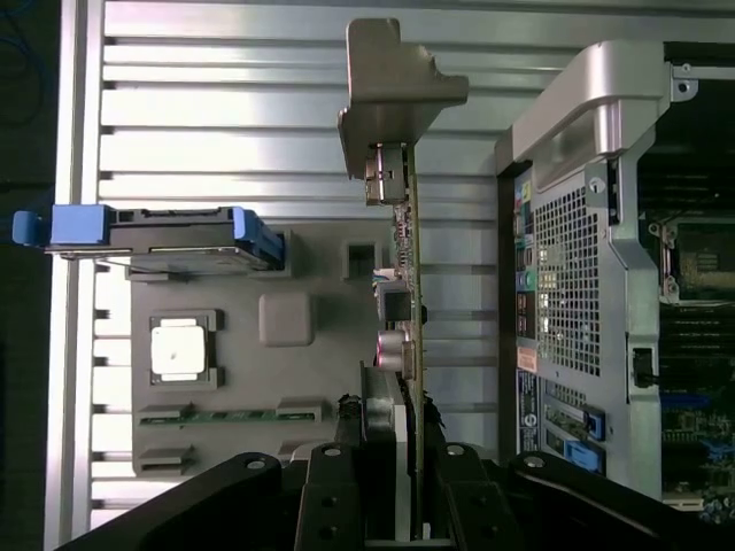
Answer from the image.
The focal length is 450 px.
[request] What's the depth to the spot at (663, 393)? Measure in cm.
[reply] 37.4
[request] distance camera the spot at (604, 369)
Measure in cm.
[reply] 24.4
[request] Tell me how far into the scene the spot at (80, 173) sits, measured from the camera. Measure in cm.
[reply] 38.9
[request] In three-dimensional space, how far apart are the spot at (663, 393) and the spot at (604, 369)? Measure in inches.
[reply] 7.2
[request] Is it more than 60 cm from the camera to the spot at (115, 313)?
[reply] No.
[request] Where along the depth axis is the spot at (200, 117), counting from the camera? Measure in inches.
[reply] 15.5
